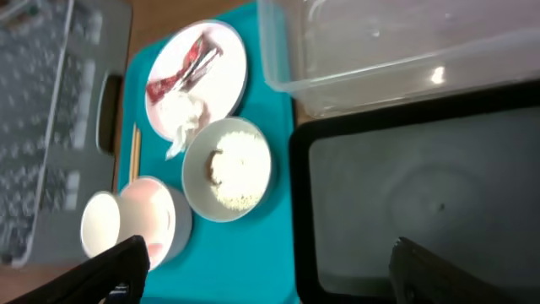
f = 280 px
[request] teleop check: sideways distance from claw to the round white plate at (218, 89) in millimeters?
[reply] left: 73
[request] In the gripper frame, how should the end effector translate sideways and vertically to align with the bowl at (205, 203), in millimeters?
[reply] left: 76, then down: 124
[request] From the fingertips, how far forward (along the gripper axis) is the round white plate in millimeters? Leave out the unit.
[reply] 318
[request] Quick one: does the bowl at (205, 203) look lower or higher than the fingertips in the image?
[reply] higher
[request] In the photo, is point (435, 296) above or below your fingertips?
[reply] below
